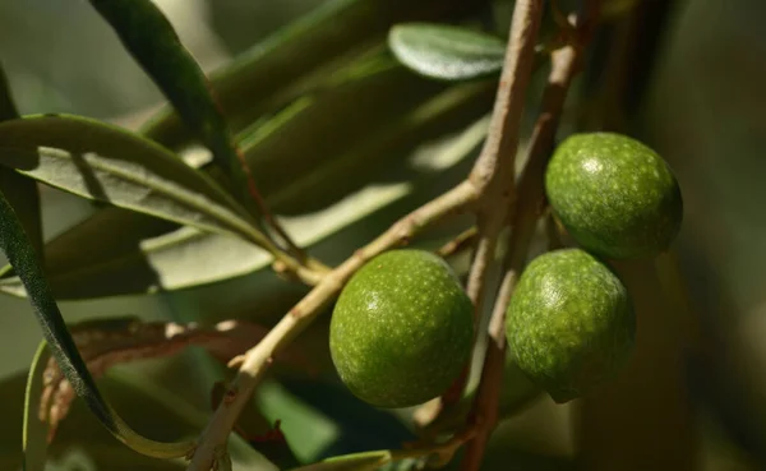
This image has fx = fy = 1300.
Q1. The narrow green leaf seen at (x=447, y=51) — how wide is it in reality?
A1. 0.7 cm

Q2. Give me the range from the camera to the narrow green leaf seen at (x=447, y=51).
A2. 17.5 cm

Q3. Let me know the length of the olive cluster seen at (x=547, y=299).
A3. 4.4 cm

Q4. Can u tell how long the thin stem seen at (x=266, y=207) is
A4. 2.0 cm

